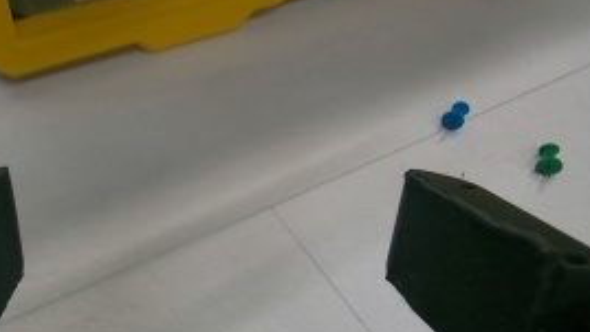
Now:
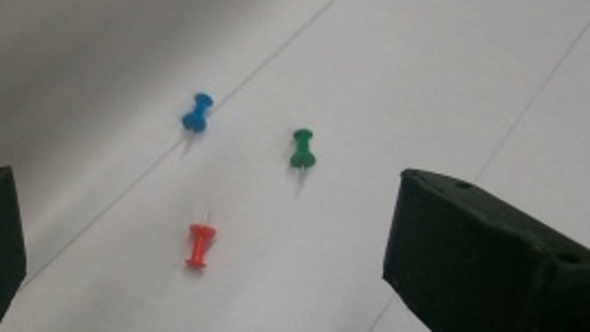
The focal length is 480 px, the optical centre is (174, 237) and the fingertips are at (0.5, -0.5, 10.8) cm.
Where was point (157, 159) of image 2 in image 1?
[417, 139]
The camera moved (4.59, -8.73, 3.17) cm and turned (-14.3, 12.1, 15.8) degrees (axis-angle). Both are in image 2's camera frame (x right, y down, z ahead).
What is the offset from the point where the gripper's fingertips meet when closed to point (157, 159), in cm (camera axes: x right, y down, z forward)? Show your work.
In image 1: (417, 139)
Lens distortion: small
Without the rotation = (417, 139) rotated by (14.3, -12.1, -15.8) degrees = (266, -34)
Shift in y = -34 − 159 = -193 px
Pixels from centre = -34 − 237 = -271 px
Depth = (focal length × move down − pixels from centre × move ahead) / shift = (480 × (-8.73) − (-271) × 3.17) / (-193) = (-4190.4 − (-859.07)) / (-193) = -3331.33 / (-193) = 17.3 cm
Right of the camera = (x − centre x) × depth / focal length = (157 − 174) × 17.3 / 480 = -0.6 cm
Down from the camera = (y − centre y) × depth / focal length = (159 − 237) × 17.3 / 480 = -2.8 cm
From the fingertips = (right, down, depth) − fingertips = (-0.6, -2.8, 17.3) − (0.5, -0.5, 10.8) = (-1.1, -2.3, 6.5) cm
Between the fingers? no
